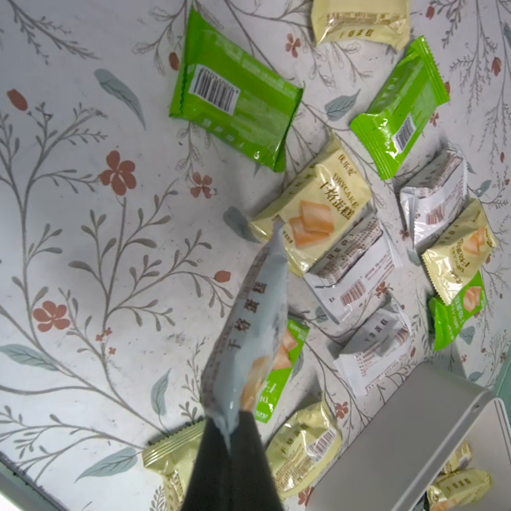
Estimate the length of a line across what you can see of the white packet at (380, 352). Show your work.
Actual span: about 4.4 cm
Edge pixels: (357, 330), (396, 367)
Span in pixels = sqrt((396 - 357)^2 + (367 - 330)^2) = 54 px
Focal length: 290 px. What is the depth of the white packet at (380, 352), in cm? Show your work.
Distance from the camera = focal length * actual span / span in pixels = 290 * 4.4 / 54 = 23.6 cm
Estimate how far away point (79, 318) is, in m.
0.158
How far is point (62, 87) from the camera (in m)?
0.141
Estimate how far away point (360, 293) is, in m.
0.219
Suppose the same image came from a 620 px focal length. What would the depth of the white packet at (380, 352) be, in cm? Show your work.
Distance from the camera = focal length * actual span / span in pixels = 620 * 4.4 / 54 = 50.5 cm
